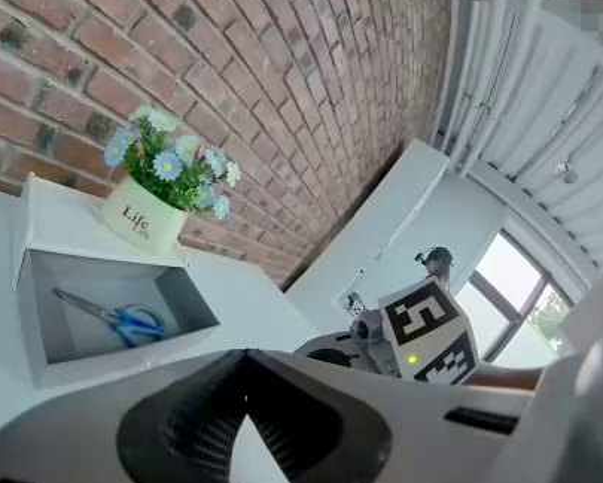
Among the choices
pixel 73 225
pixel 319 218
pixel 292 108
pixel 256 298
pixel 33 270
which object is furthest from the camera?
pixel 319 218

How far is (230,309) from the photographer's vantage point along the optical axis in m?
0.478

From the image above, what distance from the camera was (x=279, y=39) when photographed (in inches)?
15.58

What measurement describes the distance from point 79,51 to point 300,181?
739 mm

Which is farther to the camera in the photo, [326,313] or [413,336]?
[326,313]

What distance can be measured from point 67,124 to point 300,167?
67.6cm

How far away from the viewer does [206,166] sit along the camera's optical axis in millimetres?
246

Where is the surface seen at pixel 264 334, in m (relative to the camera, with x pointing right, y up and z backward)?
(-0.080, -0.219, -0.501)

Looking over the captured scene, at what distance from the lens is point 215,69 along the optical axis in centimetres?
34.2

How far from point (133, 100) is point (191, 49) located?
5.46 inches

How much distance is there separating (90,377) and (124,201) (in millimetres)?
219

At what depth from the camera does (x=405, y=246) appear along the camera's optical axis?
2.225 m

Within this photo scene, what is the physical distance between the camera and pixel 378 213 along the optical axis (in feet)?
4.551

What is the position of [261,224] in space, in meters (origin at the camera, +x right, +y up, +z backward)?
(-0.147, 0.064, -0.820)

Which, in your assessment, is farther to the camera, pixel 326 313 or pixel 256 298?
pixel 326 313

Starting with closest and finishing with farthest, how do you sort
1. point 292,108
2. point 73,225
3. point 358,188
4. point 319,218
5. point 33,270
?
1. point 33,270
2. point 73,225
3. point 292,108
4. point 319,218
5. point 358,188

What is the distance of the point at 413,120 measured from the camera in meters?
1.371

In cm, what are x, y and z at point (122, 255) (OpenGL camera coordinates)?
(-22.2, -2.0, -22.3)

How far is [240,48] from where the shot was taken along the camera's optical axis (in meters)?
0.349

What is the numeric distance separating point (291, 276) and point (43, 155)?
1407mm

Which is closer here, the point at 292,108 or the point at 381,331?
the point at 381,331

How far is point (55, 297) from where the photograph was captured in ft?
0.492

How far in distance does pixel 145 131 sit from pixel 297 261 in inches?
47.90
